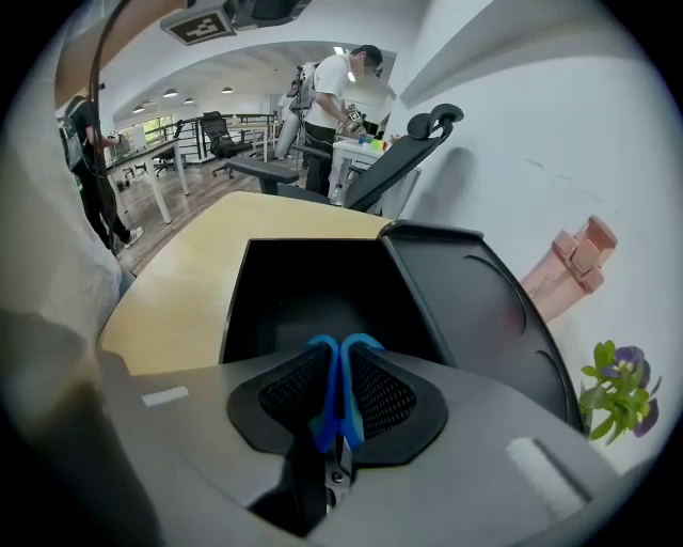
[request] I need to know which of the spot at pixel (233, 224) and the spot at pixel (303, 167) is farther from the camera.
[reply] The spot at pixel (303, 167)
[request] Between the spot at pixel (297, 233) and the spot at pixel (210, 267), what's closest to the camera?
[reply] The spot at pixel (210, 267)
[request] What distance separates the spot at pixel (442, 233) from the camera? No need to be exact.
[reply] 14 centimetres
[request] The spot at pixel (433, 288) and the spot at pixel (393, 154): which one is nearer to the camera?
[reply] The spot at pixel (433, 288)
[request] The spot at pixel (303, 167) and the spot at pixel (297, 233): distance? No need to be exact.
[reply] 306 centimetres
